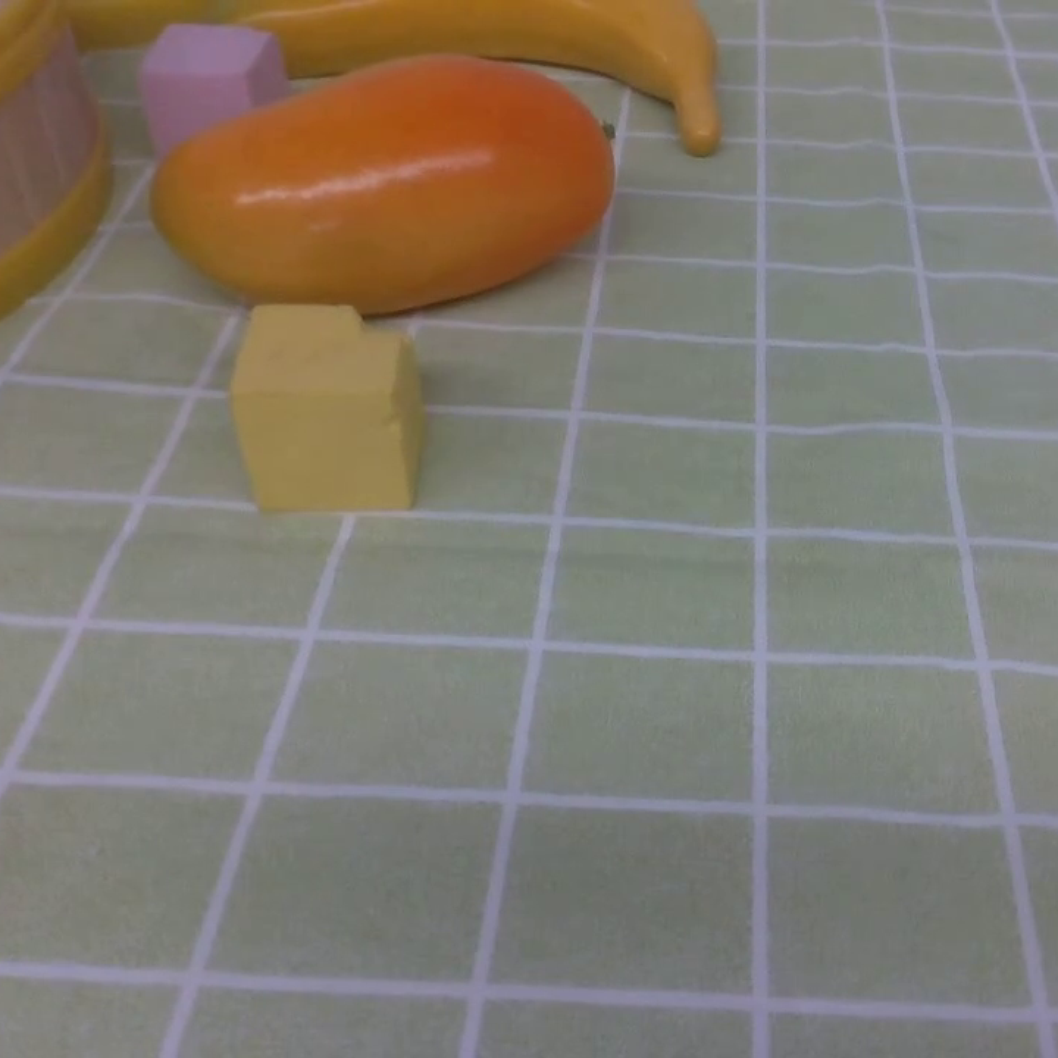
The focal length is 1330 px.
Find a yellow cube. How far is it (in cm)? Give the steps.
Position in the image: (325, 407)
Opposite edges: (327, 304), (327, 512)
Size in pixels = 512 − 304 = 208 px
Real size ≈ 4.9 cm
Depth = focal length × real size ÷ size in pixels = 1330 × 4.9 ÷ 208 = 31.3 cm
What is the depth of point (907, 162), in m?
0.46
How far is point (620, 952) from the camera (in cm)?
23.9
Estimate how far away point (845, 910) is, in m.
0.25
